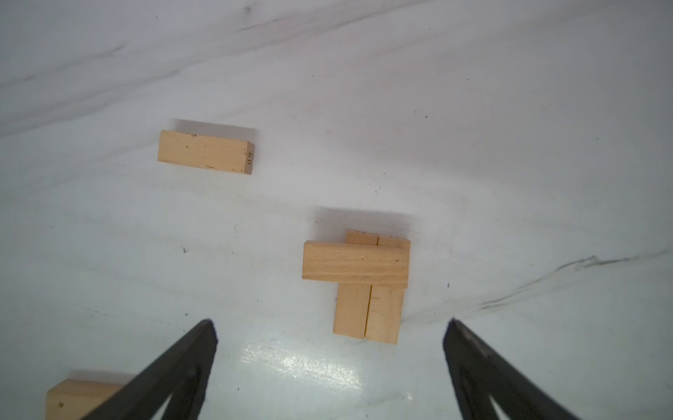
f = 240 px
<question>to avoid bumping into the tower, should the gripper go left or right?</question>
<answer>left</answer>
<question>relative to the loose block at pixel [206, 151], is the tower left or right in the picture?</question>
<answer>right</answer>
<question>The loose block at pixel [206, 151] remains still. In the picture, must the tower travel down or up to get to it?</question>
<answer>up</answer>
